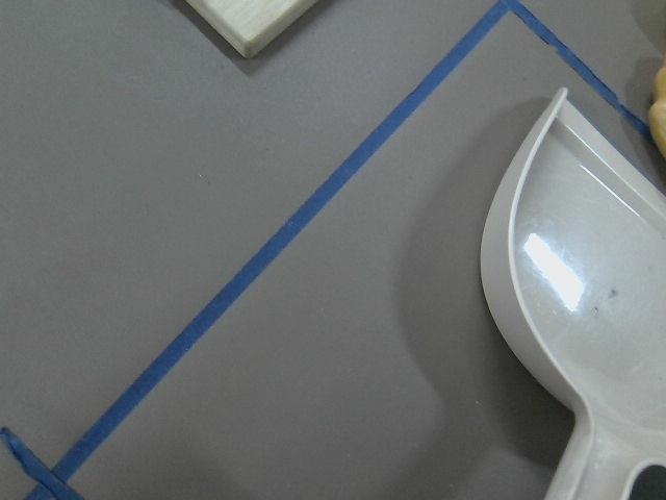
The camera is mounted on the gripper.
| the spot at (349, 121) z distance from camera | 29.5 centimeters. |
| point-to-point distance the spot at (384, 379)–the spot at (511, 30) | 24.1 centimeters. |
| measured depth of the spot at (539, 308) | 29.5 centimeters. |
| depth at the spot at (343, 36) | 30.2 centimeters. |
| the spot at (511, 30) observed depth | 32.1 centimeters. |
| camera range to the spot at (384, 379) | 27.7 centimeters. |
| the spot at (349, 121) to the spot at (264, 17) straight line | 7.7 centimeters. |
